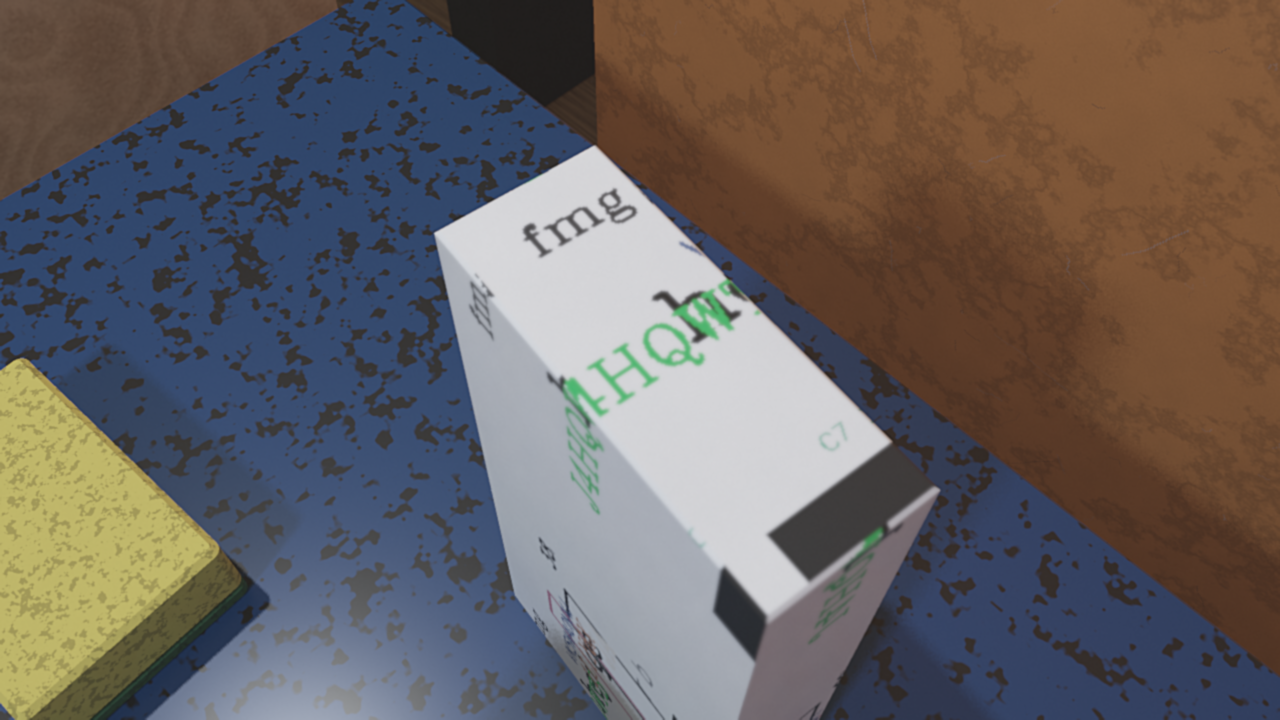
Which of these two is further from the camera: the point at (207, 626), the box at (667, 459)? point at (207, 626)
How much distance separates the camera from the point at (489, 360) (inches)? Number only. 8.9
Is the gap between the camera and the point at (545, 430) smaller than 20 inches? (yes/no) yes
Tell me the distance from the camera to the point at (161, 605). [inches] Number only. 12.9
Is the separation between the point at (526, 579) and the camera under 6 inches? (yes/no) no
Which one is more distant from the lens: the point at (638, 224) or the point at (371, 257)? point at (371, 257)
